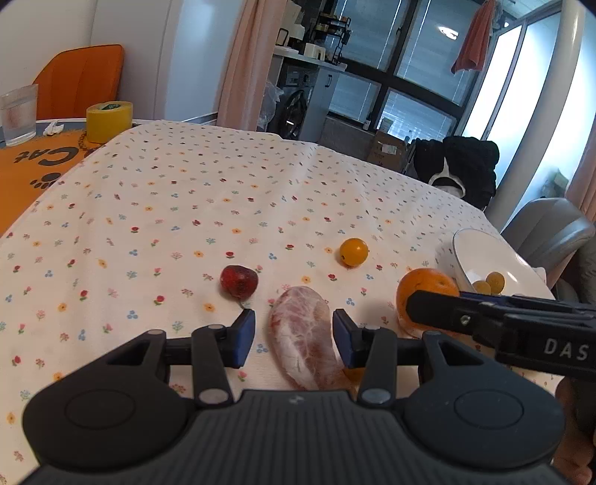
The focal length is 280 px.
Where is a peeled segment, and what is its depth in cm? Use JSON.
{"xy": [301, 315], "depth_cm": 16.8}
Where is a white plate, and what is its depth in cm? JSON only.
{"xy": [481, 254], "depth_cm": 30.2}
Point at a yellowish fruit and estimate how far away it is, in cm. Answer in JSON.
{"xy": [352, 250], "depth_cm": 23.8}
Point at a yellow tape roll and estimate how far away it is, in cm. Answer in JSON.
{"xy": [110, 118], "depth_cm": 30.8}
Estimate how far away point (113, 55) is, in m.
0.607
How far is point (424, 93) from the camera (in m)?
2.143
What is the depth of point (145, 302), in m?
0.161
